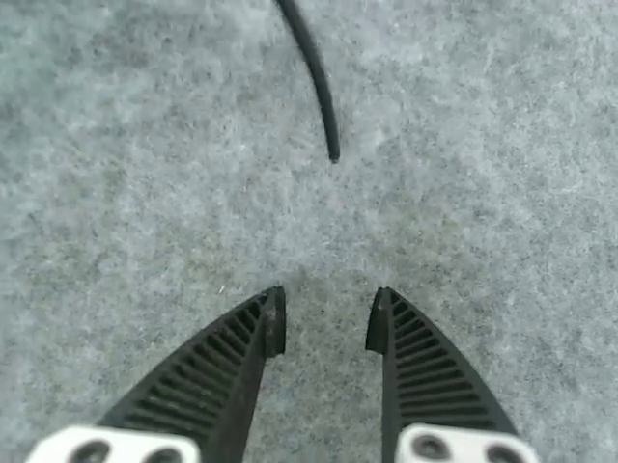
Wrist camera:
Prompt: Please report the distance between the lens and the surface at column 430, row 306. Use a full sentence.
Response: The camera is separated from the surface at column 430, row 306 by 15.6 centimeters.

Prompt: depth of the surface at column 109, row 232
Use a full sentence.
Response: Measured from the camera, the surface at column 109, row 232 is 13.4 centimeters away.

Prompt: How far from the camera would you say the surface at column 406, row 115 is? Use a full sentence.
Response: The distance between the lens and the surface at column 406, row 115 is 16.5 centimeters.

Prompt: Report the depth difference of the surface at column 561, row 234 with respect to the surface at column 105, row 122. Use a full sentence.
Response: The difference in camera distance, the surface at column 561, row 234 minus the surface at column 105, row 122, is 3.6 centimeters.

